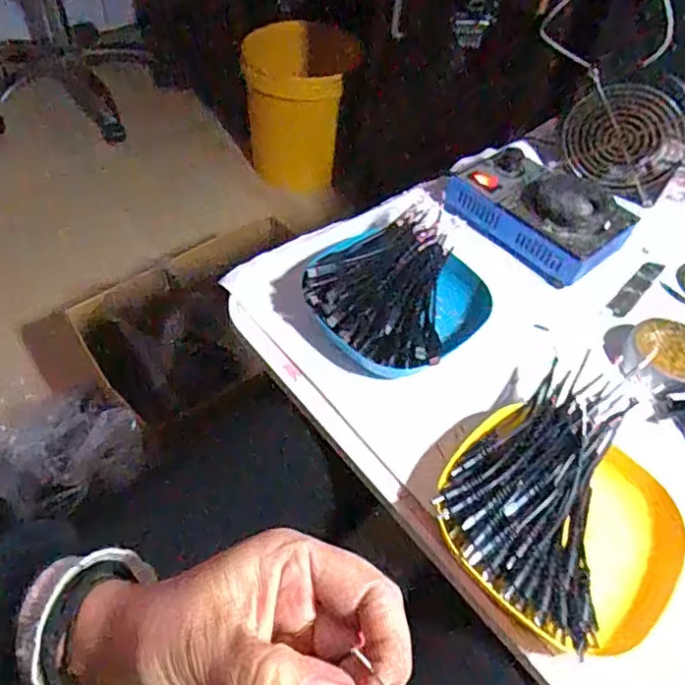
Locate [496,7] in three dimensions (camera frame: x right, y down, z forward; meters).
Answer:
(0.216, -0.471, 0.820)

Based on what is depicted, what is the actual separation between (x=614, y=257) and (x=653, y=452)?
7.86 inches

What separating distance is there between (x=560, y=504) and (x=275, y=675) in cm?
25.2

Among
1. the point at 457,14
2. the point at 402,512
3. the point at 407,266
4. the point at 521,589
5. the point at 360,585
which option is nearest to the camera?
the point at 360,585

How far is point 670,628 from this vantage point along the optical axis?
1.242ft

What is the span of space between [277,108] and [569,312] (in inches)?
32.78

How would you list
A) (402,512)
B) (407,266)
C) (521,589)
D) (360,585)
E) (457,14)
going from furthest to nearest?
1. (457,14)
2. (407,266)
3. (402,512)
4. (521,589)
5. (360,585)

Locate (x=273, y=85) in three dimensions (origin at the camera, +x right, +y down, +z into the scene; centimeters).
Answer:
(-13.4, -50.1, 112.0)

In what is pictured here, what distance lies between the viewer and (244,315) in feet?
1.632

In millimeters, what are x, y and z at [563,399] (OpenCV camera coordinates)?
(155, 40, 429)

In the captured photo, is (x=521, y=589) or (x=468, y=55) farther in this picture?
(x=468, y=55)

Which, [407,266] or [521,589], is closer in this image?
[521,589]

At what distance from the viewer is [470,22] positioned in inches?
32.83

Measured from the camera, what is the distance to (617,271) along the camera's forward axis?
567mm

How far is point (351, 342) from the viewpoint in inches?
17.83

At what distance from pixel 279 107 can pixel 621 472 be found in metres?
0.980

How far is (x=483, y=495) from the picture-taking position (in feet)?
1.220

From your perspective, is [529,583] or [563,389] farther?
[563,389]

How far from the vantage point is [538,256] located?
21.23 inches

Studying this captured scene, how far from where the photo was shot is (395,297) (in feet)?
1.596

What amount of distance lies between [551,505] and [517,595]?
2.42 inches

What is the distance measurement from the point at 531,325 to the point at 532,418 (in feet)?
0.382

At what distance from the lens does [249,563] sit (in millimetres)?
231
